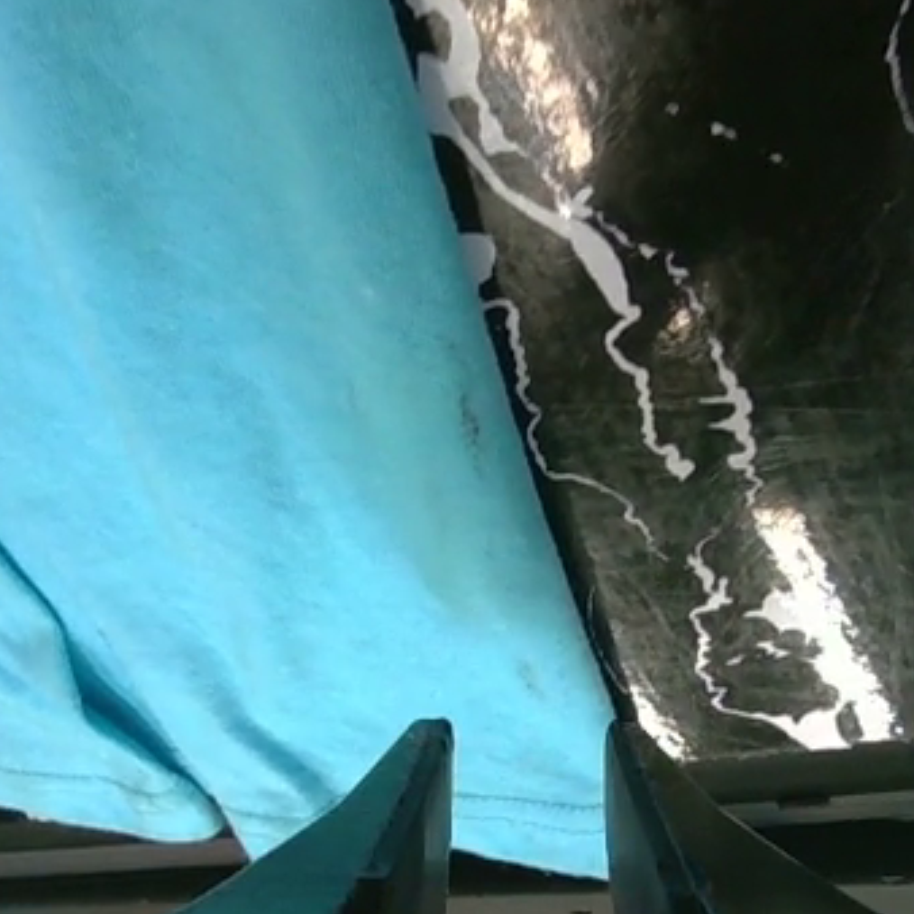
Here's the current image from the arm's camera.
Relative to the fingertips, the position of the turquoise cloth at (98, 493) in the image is higher.
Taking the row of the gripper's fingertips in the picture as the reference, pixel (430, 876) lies below it.
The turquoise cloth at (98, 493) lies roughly 8cm from the fingertips.
